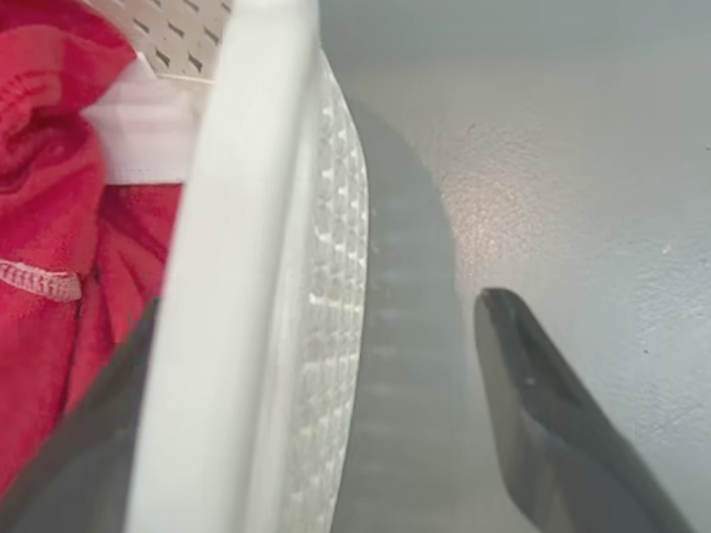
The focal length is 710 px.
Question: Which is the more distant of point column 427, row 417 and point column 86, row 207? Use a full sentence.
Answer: Of point column 427, row 417 and point column 86, row 207, the camera is farther from point column 427, row 417.

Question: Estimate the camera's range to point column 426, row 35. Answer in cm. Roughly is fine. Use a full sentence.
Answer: The camera sees point column 426, row 35 at a depth of 24cm.

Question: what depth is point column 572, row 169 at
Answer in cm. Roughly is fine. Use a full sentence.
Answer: From the viewpoint of this photo, point column 572, row 169 is 22cm away.

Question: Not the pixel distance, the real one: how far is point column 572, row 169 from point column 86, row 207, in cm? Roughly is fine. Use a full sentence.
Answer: The vector from point column 572, row 169 to point column 86, row 207 has a length of 14cm.

